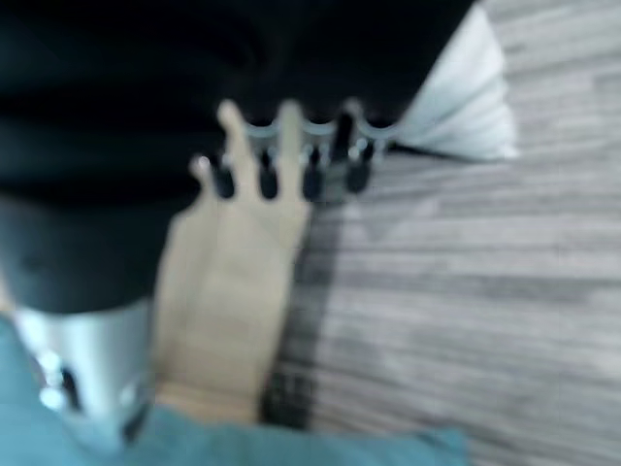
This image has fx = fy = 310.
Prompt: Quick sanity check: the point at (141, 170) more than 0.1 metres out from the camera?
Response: No.

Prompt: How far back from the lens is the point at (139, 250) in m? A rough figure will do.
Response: Its depth is about 0.07 metres.

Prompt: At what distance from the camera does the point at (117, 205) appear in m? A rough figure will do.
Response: 0.06 metres, roughly.

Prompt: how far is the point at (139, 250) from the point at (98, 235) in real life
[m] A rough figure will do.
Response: I get 0.01 metres.

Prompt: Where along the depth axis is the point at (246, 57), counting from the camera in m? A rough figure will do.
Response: 0.06 metres.

